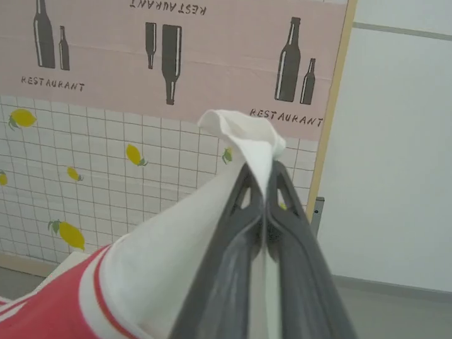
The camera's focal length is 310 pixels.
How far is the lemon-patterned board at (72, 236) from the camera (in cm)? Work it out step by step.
Physical size ≈ 11.7 cm
Endpoints: (52, 221), (84, 245)
Size in the image = √((84 − 52)² + (245 − 221)²) = 40 px
Distance from the camera = focal length × physical size / size in the image = 310 × 11.7 / 40 = 90.7 cm
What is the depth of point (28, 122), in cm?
81.3
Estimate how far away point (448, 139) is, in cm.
87.6
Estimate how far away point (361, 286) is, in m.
1.066
